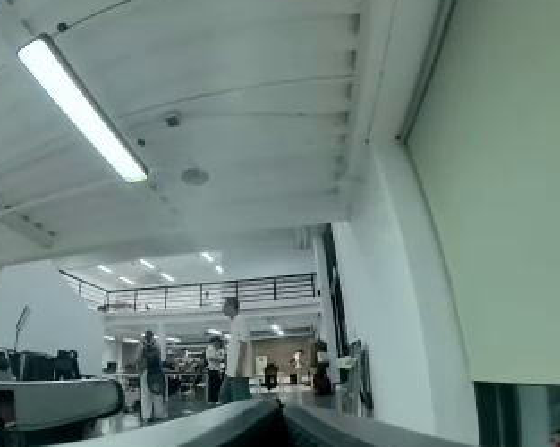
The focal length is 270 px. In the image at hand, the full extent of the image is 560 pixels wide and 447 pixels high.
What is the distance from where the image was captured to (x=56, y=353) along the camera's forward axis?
10.967 ft

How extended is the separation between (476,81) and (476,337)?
1.07 m

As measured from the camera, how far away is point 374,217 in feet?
6.05

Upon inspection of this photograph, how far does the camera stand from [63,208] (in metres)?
2.50

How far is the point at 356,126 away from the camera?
1.76m

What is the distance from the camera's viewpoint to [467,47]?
0.90m

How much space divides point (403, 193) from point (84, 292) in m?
5.04

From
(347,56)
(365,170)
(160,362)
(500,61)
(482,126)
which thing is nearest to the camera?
(500,61)

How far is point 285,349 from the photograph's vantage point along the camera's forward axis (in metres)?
4.28

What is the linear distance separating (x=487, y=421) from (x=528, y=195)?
1.05 metres

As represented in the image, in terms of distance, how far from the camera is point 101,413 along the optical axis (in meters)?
0.13

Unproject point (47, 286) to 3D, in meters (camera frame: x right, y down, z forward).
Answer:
(-3.837, 0.888, 3.553)

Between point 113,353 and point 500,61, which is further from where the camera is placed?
point 113,353

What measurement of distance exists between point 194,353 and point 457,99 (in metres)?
4.74

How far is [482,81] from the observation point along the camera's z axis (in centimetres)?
86.1

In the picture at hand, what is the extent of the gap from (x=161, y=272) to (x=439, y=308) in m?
4.34

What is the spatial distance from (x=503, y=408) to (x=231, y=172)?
8.143 ft

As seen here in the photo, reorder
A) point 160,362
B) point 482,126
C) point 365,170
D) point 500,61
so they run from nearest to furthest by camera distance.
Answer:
point 500,61 → point 482,126 → point 365,170 → point 160,362

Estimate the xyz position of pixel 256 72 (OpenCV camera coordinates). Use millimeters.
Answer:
(-137, -905, 1552)

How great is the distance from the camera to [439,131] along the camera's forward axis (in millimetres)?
1247

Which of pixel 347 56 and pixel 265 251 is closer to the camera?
pixel 347 56

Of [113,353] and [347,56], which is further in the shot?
[113,353]

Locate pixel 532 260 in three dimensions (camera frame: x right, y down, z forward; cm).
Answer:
(82.1, 8.5, 68.3)
